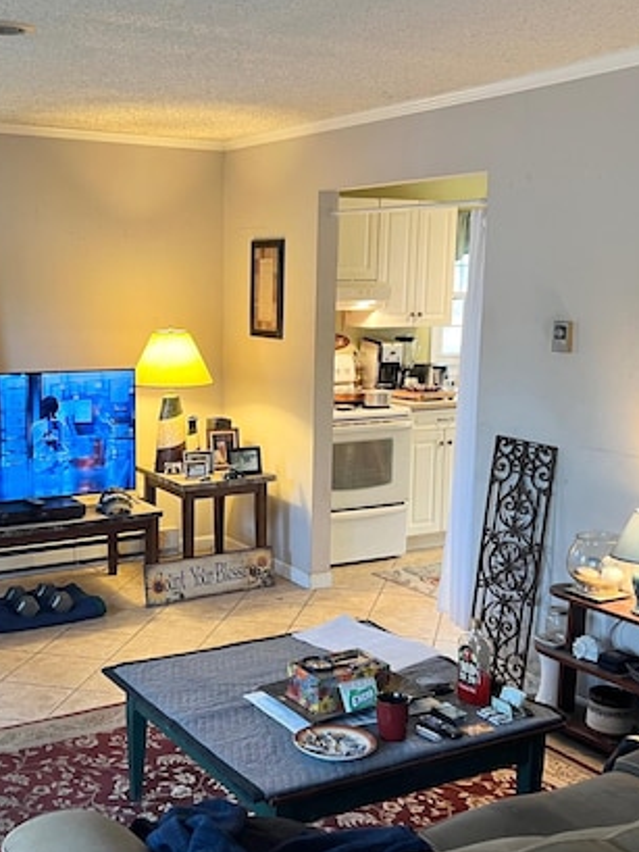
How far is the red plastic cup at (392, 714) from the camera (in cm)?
260.7
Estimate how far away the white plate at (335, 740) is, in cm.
256.8
